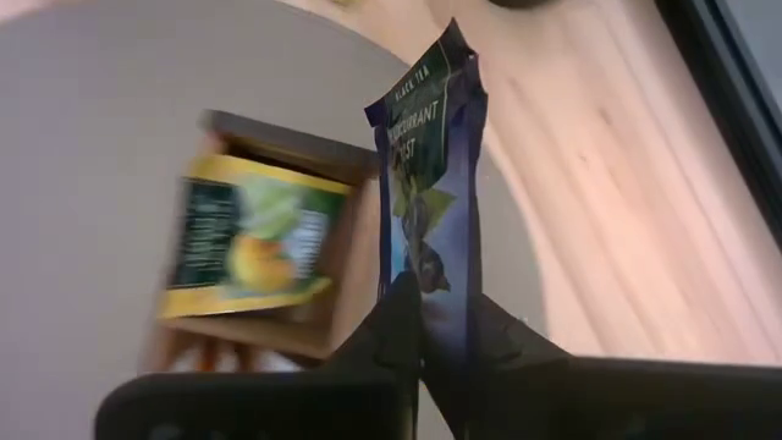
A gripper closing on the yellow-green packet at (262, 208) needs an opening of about 6 centimeters.
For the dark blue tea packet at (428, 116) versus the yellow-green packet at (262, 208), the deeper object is the yellow-green packet.
